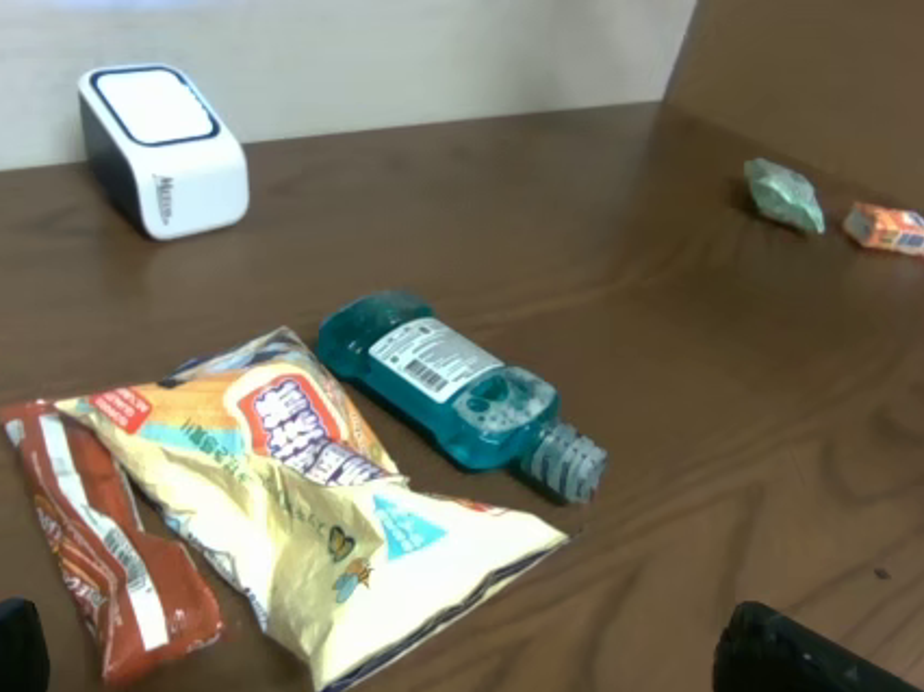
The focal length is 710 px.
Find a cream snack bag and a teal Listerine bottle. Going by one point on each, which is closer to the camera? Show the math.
Cream snack bag: at (363, 560), depth ~ 24.4 cm
Teal Listerine bottle: at (480, 402), depth ~ 36.6 cm
Depths: 24.4 < 36.6
Answer: cream snack bag
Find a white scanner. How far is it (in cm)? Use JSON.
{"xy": [165, 155], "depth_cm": 49.2}
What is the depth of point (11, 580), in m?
0.291
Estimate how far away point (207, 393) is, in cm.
31.1
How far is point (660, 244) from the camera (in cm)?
64.4
